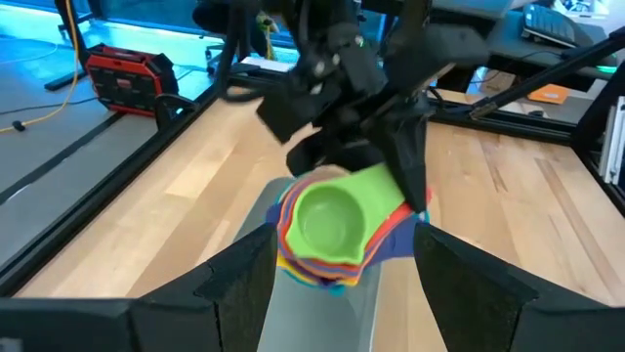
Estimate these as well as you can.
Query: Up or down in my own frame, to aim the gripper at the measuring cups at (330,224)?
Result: Down
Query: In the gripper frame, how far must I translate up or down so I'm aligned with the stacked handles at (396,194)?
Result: 3.8 cm down
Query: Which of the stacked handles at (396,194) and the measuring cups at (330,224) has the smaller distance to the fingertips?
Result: The measuring cups
